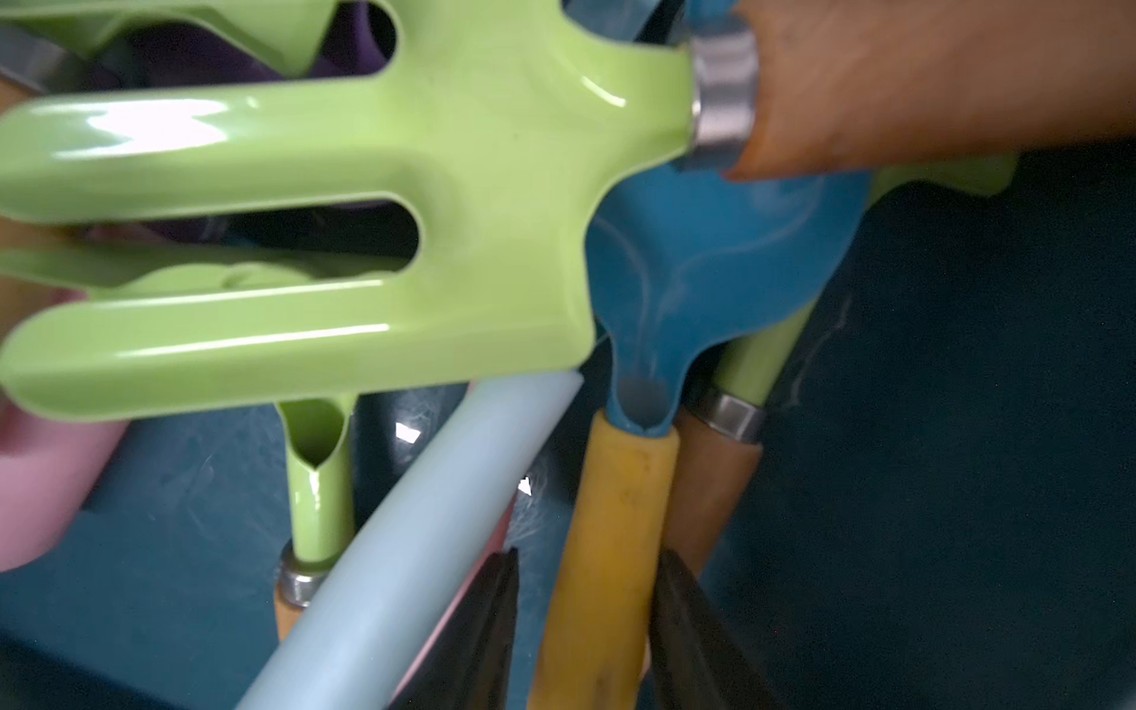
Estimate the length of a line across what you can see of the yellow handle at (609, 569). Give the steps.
Physical span ≈ 1.9 cm
Endpoints: (562, 559), (655, 580)
Apparent span = √((655 − 562)² + (580 − 559)²) = 95 px
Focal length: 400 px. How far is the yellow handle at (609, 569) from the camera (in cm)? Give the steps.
Depth = focal length × physical span / apparent span = 400 × 1.9 / 95 = 8.0 cm
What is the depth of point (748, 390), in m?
0.092
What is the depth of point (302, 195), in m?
0.058
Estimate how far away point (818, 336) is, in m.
0.103
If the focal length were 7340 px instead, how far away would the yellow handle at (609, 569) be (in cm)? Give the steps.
Depth = focal length × physical span / apparent span = 7340 × 1.9 / 95 = 146.8 cm
